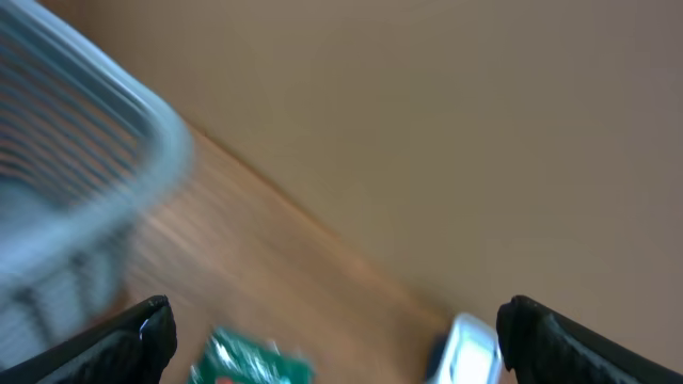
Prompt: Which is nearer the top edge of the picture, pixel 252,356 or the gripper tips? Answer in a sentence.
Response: The gripper tips are nearer the top of the picture than pixel 252,356.

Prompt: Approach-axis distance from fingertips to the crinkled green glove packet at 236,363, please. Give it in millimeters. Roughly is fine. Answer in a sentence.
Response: To be level with the crinkled green glove packet at 236,363, the gripper must still advance 233 millimeters.

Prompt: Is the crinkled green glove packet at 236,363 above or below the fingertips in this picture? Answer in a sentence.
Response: The crinkled green glove packet at 236,363 appears below the fingertips in the picture.

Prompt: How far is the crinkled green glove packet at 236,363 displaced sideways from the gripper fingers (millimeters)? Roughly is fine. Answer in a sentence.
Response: Compared with the fingertips, the crinkled green glove packet at 236,363 sits off to the side by 138 millimeters to the left.

